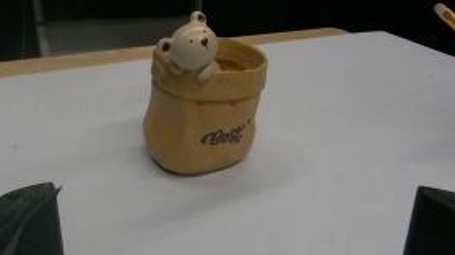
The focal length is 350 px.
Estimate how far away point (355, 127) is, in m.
0.334
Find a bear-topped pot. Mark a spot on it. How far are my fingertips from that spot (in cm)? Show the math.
Where the fingertips would meet: pixel (227, 202), depth ≈ 11.4 cm
Bear-topped pot: pixel (200, 125), depth ≈ 22.8 cm
Ahead = object depth - fingertip depth = 22.8 - 11.4 = 11.4 cm
Right of the fingertips ≈ -0.7 cm
Down from the fingertips ≈ -4.2 cm
Total distance = √(ahead² + right² + down²) = √(11.4² + (-0.7)² + (-4.2)²) = 12.2 cm
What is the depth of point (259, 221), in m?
0.223
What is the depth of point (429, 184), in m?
0.270
